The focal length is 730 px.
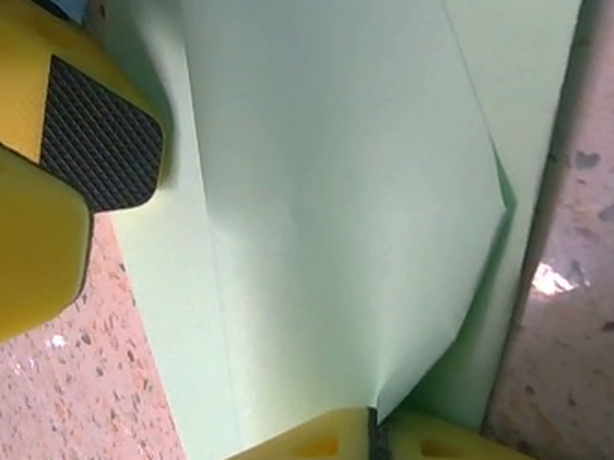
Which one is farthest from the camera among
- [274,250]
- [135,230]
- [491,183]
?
[135,230]

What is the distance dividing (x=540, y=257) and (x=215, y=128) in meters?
0.056

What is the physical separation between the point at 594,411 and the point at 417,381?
2.3 cm

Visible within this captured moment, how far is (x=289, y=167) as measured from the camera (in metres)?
0.098

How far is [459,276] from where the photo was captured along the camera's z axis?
0.081 m

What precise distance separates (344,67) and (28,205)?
3.9cm

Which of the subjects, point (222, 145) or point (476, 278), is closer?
point (476, 278)

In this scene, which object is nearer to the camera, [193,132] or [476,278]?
[476,278]

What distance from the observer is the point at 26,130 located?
0.121m

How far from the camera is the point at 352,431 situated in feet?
0.275

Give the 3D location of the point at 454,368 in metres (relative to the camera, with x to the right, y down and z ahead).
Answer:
(0.017, 0.016, 0.086)

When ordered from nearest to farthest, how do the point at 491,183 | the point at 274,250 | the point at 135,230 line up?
the point at 491,183 < the point at 274,250 < the point at 135,230

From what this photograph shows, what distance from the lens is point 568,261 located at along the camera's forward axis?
0.072m

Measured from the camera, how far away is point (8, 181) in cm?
7.8

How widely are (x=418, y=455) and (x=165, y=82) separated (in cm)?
7.3

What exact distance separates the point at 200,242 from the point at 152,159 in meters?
0.016

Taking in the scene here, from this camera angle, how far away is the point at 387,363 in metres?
0.093

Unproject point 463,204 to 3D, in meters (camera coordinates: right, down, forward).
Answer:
(0.017, -0.003, 0.078)

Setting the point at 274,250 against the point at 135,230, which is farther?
the point at 135,230

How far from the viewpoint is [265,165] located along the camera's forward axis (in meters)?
0.102

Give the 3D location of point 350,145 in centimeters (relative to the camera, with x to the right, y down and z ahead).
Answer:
(0.5, -1.0, 8.8)

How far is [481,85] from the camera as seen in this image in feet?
0.240

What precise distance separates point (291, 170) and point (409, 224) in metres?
0.021
